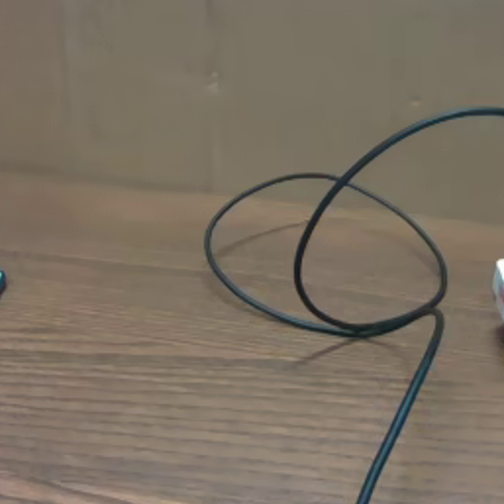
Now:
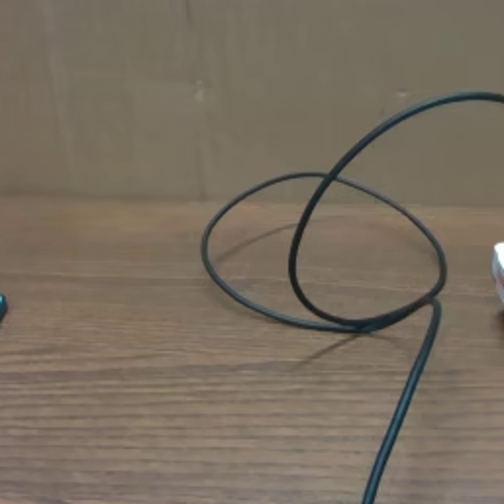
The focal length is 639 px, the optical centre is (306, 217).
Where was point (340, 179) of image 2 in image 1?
[350, 184]
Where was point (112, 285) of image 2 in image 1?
[113, 270]
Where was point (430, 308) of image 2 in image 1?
[432, 319]
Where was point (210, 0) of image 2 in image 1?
out of view
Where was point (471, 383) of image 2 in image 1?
[466, 396]
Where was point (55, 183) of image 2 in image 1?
[61, 163]
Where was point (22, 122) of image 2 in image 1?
[33, 100]
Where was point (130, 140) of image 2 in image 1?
[140, 126]
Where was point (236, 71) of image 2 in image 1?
[252, 67]
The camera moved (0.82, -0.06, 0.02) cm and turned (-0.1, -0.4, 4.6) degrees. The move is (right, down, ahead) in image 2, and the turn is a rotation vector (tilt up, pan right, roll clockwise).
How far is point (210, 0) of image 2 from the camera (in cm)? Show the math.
Same point in image 1: out of view, so can't triangulate
Depth by eye ~ 56.9 cm
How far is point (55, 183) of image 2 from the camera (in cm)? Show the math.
Same point in image 1: (61, 163)
Lens distortion: small
With the camera's turn undone = (61, 163) rotated by (0.1, 0.4, -4.6) degrees = (62, 182)
Disparity in x = 62 - 55 = 7 px, too small to triangulate
Depth by eye ~ 67.0 cm
